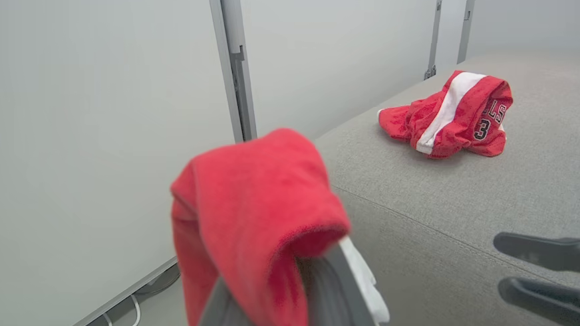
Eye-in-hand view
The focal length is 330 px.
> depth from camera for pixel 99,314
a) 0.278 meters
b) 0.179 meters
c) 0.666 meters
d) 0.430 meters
c
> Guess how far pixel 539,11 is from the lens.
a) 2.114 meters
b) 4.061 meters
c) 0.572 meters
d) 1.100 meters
d
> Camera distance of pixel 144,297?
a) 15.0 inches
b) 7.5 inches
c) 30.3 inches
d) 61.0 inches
c
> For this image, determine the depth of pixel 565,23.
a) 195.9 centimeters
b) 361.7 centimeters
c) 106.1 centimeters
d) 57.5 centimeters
c
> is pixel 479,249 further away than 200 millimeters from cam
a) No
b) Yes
b
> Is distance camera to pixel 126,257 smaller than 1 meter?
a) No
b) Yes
b
